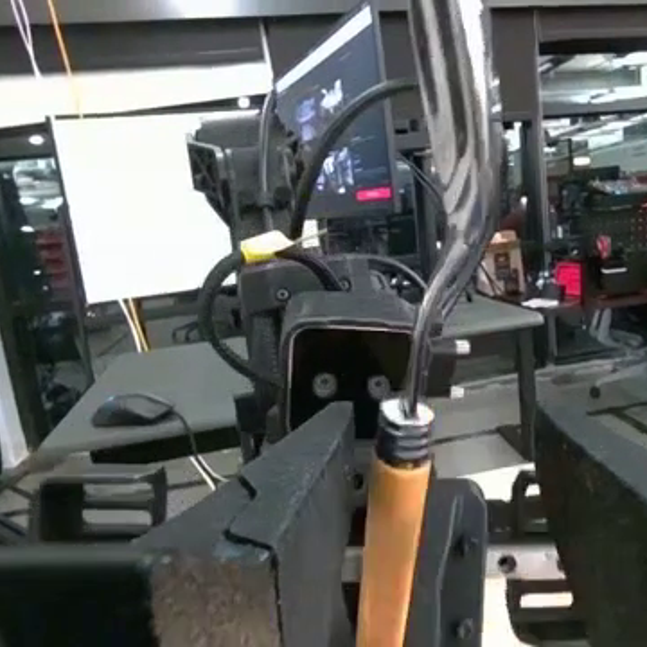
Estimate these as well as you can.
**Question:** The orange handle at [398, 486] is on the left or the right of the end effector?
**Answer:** left

